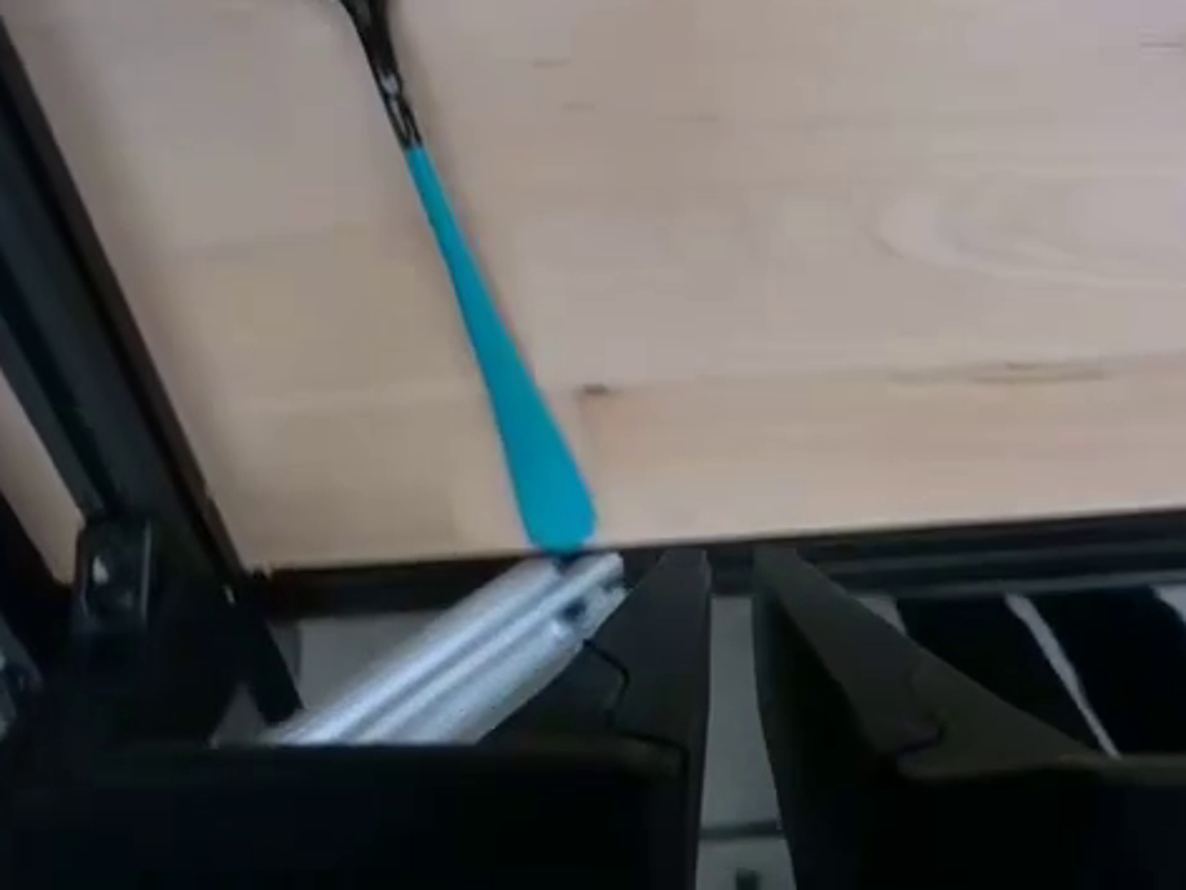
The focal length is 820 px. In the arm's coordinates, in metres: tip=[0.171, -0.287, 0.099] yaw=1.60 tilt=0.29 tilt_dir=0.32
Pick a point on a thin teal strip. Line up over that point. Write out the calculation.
Thin teal strip: at (481, 338)
Going straight down, the gripper lands at: (669, 272)
Error right in the picture ≈ -0.045 m
Error up in the picture ≈ -0.015 m
Picture right, in the arm's axes = (cos(yaw), sin(yaw)) = (cos(1.60), sin(1.60)) = (-0.029, 1.000)
Picture up, in the arm's axes = (-sin(yaw), cos(yaw)) = (-1.000, -0.029)
Move = error right * picture right + error up * picture up = -0.045 * (-0.029, 1.000) + (-0.015) * (-1.000, -0.029) = (0.016, -0.045) m
Goal = tip + move = (0.171, -0.287) + (0.016, -0.045) = (0.187, -0.332) m
Length of the move = sqrt(0.016^2 + (-0.045)^2) = 0.048 m
Lined up to begin with (within 0.02 m)? 0.048 >= 0.02, so no
